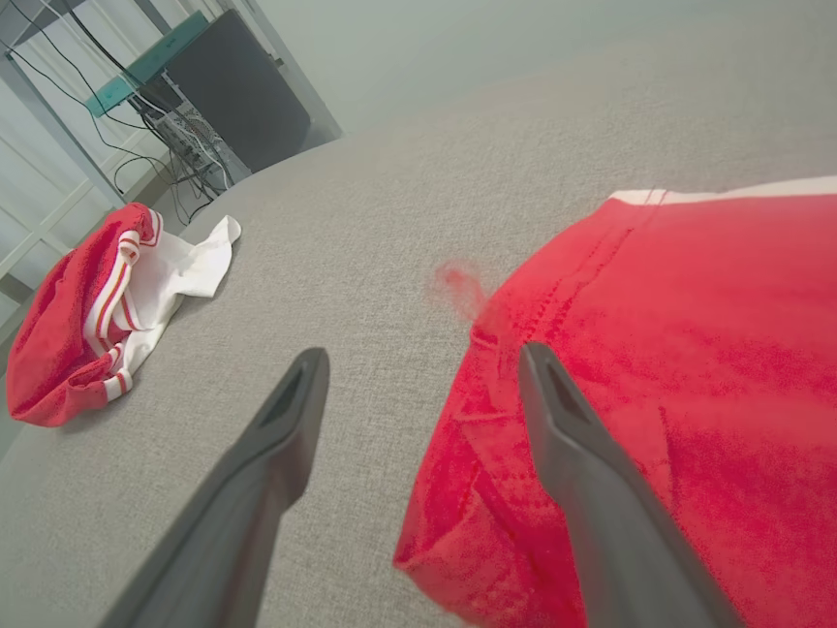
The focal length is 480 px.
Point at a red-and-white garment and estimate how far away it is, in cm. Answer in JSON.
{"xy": [110, 292], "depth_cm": 34.9}
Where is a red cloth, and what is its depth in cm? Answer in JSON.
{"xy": [790, 335], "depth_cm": 10.4}
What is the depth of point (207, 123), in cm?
139.1
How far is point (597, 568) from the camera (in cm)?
6.6
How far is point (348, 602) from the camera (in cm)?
16.4
